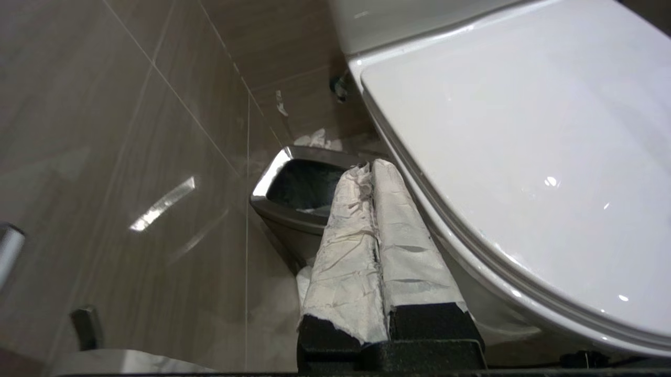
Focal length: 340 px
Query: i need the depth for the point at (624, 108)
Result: 39.4 centimetres.
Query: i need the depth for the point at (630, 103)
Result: 39.5 centimetres.
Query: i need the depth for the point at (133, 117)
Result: 41.6 centimetres.
